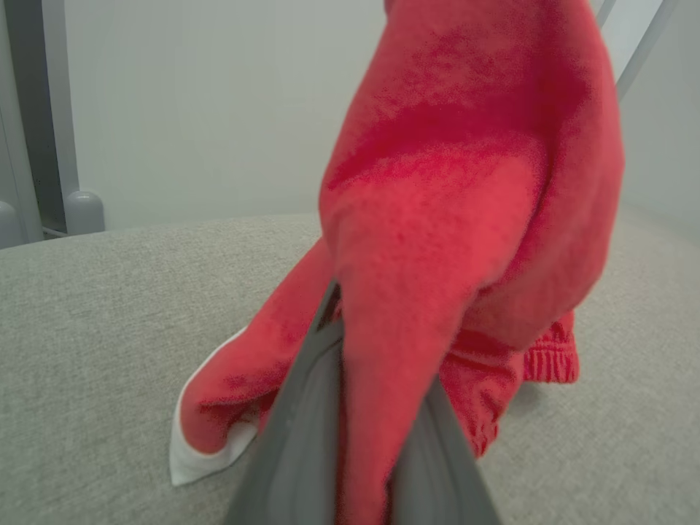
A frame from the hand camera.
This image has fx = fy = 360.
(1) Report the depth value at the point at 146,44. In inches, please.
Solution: 15 in
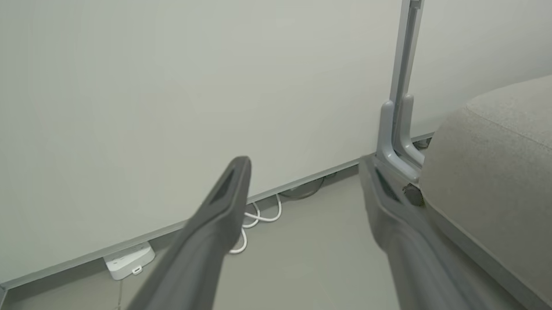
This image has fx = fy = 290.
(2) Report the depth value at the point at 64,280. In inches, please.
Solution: 27 in
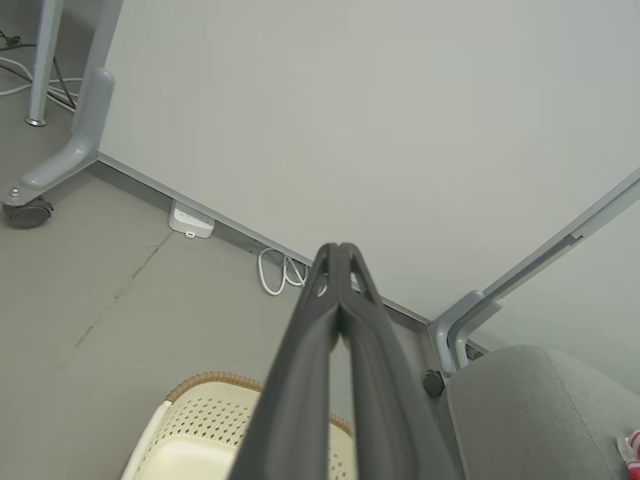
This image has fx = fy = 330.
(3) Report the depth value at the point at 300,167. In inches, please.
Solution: 26 in
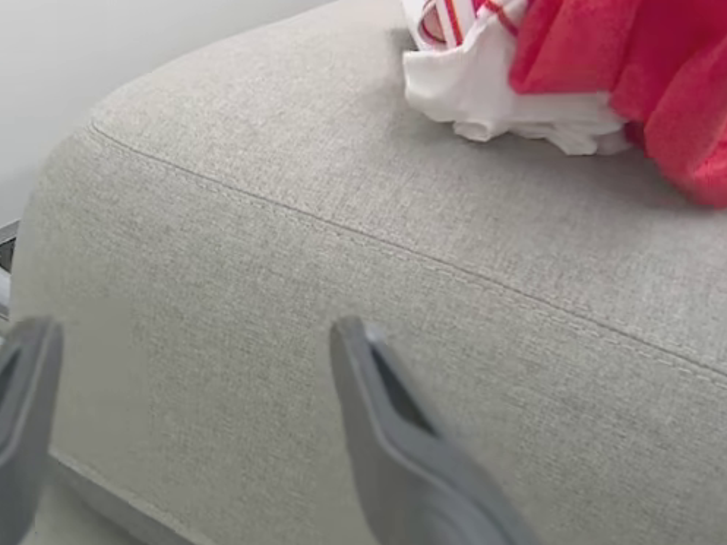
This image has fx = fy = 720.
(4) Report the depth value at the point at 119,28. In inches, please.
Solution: 31 in
